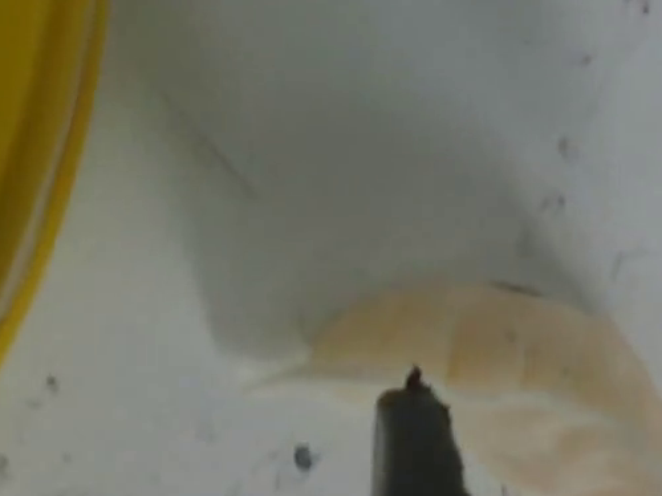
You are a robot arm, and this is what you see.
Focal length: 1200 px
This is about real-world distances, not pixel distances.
Operator: Tell me how far it is between pixel (442, 64) and pixel (135, 464).
Robot: 6.6cm
Operator: How far away from the viewer does pixel (135, 464) sit?
Robot: 15.1cm
Operator: If you measured from the camera, would pixel (32, 114) or pixel (516, 131) be closer?
Robot: pixel (32, 114)
Operator: How far is it from pixel (423, 89) over to pixel (516, 131)?
Robot: 1.4cm
Operator: I'd like the distance from the camera to pixel (442, 64).
Robot: 16.3cm
